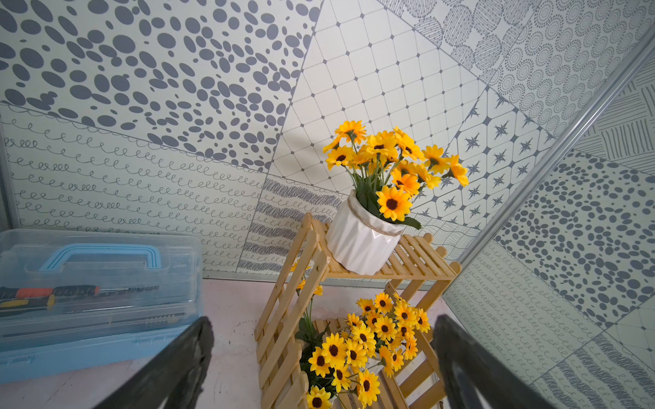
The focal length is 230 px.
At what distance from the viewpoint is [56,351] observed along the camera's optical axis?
0.289 metres

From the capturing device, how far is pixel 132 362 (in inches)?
13.98

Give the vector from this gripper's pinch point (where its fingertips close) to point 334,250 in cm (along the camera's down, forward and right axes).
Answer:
(1.4, 21.5, 1.4)

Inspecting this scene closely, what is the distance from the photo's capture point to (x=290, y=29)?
0.368 metres

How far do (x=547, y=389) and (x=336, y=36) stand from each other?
0.992 metres

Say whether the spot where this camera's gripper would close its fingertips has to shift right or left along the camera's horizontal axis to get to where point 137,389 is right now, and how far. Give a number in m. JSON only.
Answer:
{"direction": "left", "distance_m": 0.049}

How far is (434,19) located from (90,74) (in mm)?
565

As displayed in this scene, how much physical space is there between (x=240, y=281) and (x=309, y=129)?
0.373 metres

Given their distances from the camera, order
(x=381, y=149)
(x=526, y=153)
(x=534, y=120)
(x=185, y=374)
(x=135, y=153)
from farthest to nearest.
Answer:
(x=526, y=153), (x=534, y=120), (x=135, y=153), (x=381, y=149), (x=185, y=374)

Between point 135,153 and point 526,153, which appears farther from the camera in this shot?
point 526,153

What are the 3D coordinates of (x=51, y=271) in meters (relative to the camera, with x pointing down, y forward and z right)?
(0.090, 0.303, -0.361)

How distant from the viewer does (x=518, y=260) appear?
746mm

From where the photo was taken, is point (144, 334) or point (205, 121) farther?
point (205, 121)

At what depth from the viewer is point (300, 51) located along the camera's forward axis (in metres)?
0.387

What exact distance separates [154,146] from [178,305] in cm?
25.4

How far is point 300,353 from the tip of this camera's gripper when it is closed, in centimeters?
26.3

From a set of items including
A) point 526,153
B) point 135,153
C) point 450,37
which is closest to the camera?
point 135,153

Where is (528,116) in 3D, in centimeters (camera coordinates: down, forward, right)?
(-20.8, 61.3, 54.9)

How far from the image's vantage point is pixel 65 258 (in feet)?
1.049

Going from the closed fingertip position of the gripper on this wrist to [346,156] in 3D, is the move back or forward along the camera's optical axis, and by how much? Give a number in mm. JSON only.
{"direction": "forward", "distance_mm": 198}

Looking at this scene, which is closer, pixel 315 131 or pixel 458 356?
pixel 458 356

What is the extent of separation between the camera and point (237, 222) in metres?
0.517

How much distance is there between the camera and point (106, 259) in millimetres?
346

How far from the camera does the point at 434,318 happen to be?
2.437 feet

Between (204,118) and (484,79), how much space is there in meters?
0.594

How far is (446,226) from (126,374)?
83.0cm

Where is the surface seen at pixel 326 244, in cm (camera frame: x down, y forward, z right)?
(6.0, 32.7, 0.5)
